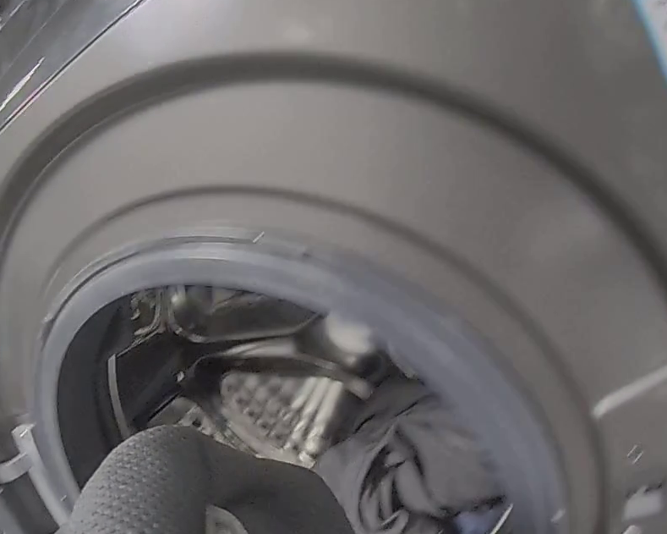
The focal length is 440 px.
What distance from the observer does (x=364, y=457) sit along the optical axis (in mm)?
332

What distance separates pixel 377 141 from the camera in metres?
0.155

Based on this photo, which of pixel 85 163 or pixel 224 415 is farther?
pixel 224 415

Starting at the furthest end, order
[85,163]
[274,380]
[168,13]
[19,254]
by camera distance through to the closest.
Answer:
[274,380] > [19,254] > [85,163] > [168,13]

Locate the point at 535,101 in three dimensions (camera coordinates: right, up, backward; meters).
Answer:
(0.065, 0.050, -0.134)

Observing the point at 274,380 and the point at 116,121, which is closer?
the point at 116,121

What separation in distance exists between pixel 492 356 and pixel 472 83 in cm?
9.2

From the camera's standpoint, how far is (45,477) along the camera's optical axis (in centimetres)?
26.9

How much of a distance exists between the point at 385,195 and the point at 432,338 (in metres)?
0.054

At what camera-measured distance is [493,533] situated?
261 mm

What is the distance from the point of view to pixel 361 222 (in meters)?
0.167

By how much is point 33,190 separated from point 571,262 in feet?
0.819

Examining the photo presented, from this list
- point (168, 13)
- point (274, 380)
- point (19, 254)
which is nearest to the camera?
point (168, 13)

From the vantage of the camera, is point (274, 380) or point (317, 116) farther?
point (274, 380)

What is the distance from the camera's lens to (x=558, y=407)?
163mm

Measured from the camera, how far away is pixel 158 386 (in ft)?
1.626

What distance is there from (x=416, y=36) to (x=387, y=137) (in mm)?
34

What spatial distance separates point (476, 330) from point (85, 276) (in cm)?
18.6

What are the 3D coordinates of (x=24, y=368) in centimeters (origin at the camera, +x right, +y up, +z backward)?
(-21.2, -7.4, -25.1)

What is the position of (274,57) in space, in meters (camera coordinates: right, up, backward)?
(-0.018, 0.075, -0.150)

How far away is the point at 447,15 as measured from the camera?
0.435 ft

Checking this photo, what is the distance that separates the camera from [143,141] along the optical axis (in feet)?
0.580

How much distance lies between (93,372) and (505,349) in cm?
25.6
